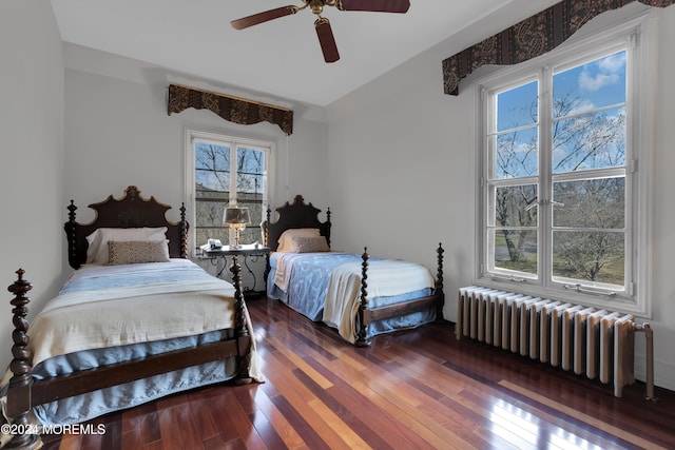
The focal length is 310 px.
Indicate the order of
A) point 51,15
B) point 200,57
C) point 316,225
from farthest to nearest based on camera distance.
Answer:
point 316,225, point 200,57, point 51,15

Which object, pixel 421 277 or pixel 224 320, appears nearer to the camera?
pixel 224 320

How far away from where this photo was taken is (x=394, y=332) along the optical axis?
317cm

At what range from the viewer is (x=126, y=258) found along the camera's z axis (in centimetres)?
337

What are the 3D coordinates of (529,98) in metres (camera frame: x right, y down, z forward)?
(1.78, -1.17, 2.90)

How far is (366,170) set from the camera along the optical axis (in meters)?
4.69

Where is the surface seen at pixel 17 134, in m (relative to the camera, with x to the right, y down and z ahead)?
(-2.00, -0.57, 1.96)

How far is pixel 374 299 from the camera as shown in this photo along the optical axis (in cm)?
299

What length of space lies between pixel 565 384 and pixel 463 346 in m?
0.80

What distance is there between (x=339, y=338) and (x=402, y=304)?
712 mm

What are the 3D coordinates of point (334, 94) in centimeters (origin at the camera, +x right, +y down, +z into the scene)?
(-4, -206, 492)

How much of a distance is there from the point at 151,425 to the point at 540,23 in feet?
12.8

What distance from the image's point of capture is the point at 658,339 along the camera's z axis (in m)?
2.10

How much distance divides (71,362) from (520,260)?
3434mm

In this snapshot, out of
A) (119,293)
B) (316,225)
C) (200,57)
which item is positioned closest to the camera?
(119,293)

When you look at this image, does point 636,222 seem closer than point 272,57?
Yes

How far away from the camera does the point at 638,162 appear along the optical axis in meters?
2.18

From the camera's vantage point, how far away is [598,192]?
8.04 ft

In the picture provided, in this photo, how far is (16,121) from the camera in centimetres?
194

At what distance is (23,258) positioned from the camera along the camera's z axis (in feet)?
6.88

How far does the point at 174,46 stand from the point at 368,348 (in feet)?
12.5

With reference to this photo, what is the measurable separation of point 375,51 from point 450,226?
2.18 m

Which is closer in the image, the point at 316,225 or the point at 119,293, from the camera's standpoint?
the point at 119,293
